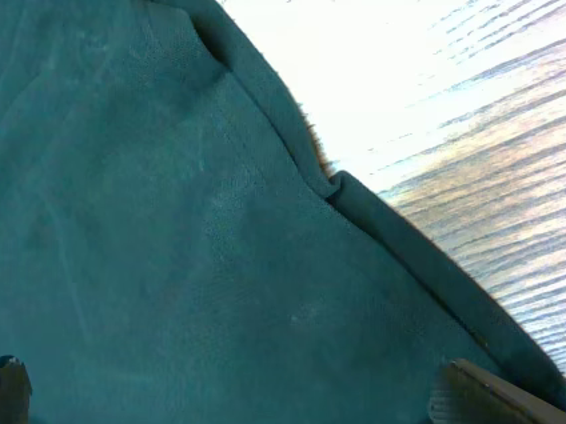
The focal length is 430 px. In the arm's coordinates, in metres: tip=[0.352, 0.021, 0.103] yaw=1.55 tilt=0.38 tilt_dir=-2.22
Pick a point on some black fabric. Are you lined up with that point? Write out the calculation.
Black fabric: pixel (114, 235)
Spot straight below the gripper: (305, 251)
Gap right in the image ≈ -0.101 m
Gap up in the image ≈ -0.001 m
Image right, in the arm's axes = (cos(yaw), sin(yaw)) = (cos(1.55), sin(1.55)) = (0.021, 1.000)
Image up, in the arm's axes = (-sin(yaw), cos(yaw)) = (-1.000, 0.021)
Move = gap right · image right + gap up · image up = -0.101 · (0.021, 1.000) + (-0.001) · (-1.000, 0.021) = (-0.001, -0.101) m
Goal = tip + move = (0.352, 0.021) + (-0.001, -0.101) = (0.351, -0.080) m
Distance to move = √((-0.001)² + (-0.101)²) = 0.101 m
Lined up (within 0.02 m)? 0.101 ≥ 0.02, so no
